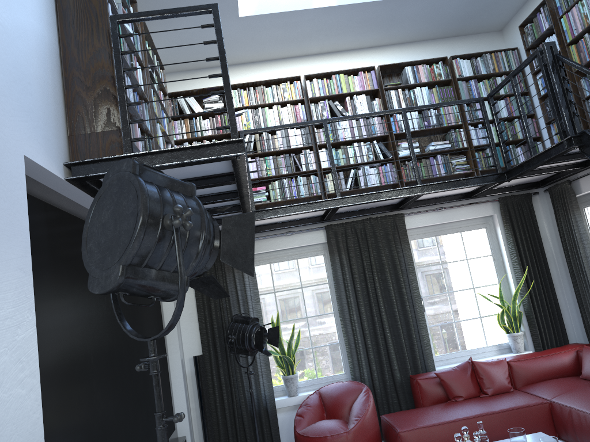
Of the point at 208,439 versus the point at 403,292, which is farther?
the point at 403,292

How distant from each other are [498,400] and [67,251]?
4.08 meters

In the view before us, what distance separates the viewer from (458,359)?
19.2ft

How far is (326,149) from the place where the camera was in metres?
5.92

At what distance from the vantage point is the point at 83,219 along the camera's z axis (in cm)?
322

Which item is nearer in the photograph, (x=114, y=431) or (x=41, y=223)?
(x=41, y=223)

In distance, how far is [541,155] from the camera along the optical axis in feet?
14.9

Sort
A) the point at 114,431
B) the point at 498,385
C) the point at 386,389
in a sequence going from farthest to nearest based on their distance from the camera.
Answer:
the point at 386,389 > the point at 498,385 > the point at 114,431

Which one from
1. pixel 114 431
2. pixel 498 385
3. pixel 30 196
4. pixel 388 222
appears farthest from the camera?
pixel 388 222

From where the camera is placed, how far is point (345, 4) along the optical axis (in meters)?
5.35

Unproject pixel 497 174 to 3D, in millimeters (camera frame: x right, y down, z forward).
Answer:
(2062, -264, 5198)

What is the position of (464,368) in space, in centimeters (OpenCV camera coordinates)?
(172, 171, 520)

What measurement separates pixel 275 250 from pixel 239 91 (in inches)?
74.0

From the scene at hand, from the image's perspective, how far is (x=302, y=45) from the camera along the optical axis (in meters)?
6.07

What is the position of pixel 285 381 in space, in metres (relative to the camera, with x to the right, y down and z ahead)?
(-0.10, 1.95, 5.50)

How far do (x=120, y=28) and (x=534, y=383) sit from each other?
5.09 m

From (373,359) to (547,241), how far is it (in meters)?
2.53

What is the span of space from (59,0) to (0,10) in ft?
2.73

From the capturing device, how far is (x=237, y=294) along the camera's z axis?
5609 millimetres

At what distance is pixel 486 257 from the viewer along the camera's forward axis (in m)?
6.12

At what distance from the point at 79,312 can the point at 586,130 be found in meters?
3.88

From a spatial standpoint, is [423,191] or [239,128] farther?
[239,128]

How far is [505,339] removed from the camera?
5.94m
